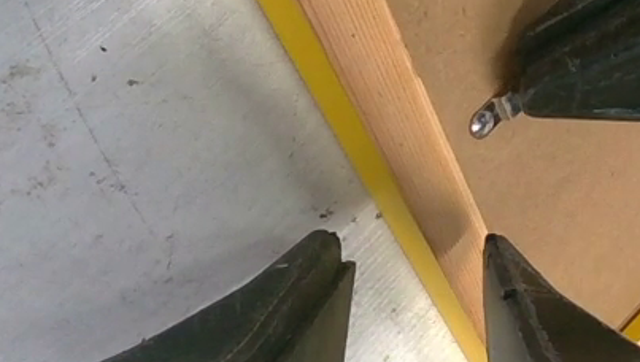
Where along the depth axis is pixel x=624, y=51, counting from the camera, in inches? That's 4.9 inches.
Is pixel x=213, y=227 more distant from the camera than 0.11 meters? yes
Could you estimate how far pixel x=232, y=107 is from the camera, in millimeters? 137 millimeters from the camera.
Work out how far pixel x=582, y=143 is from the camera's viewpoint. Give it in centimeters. Looks like 18.6 centimeters.
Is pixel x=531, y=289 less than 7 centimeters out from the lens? no
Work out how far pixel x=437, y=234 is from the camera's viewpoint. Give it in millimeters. It's roughly 162 millimeters from the lens.
